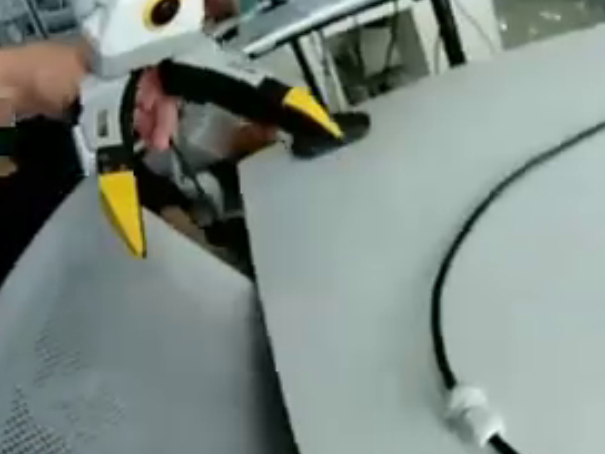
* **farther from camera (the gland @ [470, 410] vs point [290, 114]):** point [290, 114]
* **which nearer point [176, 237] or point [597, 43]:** point [176, 237]
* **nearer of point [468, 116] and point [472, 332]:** point [472, 332]
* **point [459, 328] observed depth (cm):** 26
